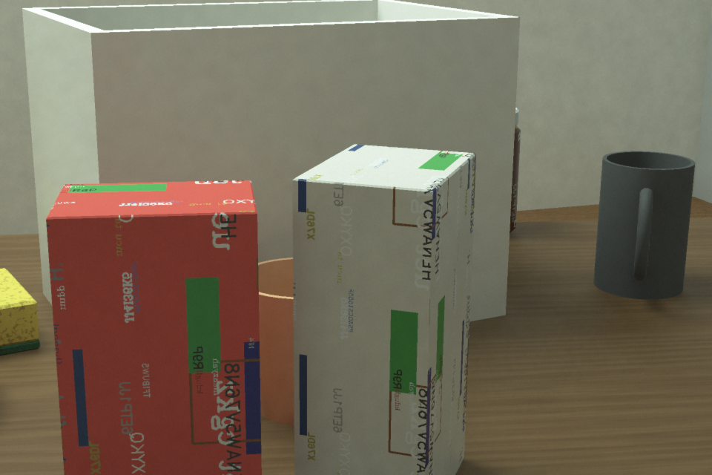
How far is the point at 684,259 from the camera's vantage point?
0.87 metres

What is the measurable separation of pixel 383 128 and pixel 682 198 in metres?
0.26

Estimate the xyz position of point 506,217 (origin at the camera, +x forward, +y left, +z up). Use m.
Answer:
(0.801, -0.110, 0.014)

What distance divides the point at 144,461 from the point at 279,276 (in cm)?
19.4

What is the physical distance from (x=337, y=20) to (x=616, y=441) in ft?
1.45

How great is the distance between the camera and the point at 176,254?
48.1cm

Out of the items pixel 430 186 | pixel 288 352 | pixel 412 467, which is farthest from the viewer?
pixel 288 352

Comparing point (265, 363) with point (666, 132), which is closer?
point (265, 363)

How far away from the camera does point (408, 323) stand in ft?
1.63

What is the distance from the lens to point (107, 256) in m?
0.48

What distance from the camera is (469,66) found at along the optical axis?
2.474ft

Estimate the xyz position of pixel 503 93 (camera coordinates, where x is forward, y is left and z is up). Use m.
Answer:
(0.773, -0.104, 0.101)

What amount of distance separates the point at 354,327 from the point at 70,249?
13.2 centimetres

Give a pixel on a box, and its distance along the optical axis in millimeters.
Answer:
(382, 311), 498 millimeters

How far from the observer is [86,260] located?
0.48 m

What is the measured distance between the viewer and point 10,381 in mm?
698

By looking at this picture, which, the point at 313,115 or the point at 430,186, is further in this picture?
the point at 313,115

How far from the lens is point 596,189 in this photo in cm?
393.4
